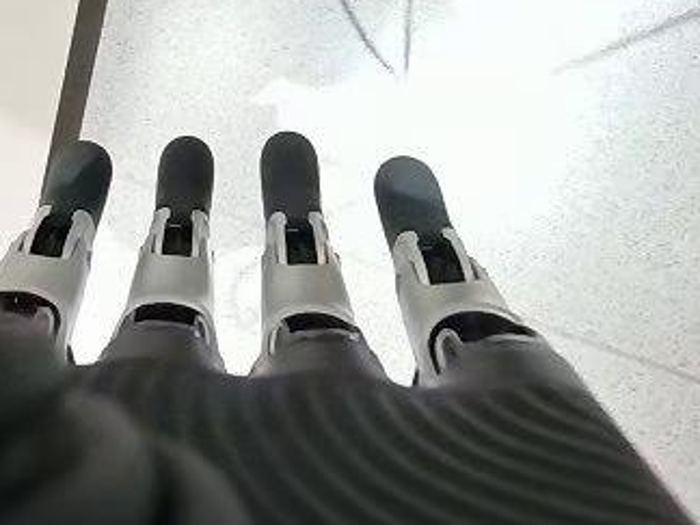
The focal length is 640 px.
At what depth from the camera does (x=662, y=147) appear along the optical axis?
0.527 metres

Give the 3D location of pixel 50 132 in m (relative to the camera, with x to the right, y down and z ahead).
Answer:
(-0.215, -0.092, 0.428)

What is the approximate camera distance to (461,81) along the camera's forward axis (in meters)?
0.515

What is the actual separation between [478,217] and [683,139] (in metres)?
0.146

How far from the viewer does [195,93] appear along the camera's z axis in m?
0.509

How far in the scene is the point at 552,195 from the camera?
1.778 ft

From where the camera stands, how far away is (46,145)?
427mm

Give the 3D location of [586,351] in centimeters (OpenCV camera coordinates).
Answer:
(17.7, 6.5, 58.2)

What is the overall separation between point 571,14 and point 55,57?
1.220ft

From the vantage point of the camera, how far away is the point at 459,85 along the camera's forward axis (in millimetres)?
516

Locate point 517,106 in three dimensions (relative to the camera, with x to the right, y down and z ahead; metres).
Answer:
(0.123, -0.119, 0.520)

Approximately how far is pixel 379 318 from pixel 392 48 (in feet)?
0.741

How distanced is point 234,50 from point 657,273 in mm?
362

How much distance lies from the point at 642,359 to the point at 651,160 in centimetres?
15.5

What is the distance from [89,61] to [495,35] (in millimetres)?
307

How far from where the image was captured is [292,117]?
0.523 meters

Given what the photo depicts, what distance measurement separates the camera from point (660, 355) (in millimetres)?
579

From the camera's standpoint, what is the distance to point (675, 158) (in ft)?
1.737
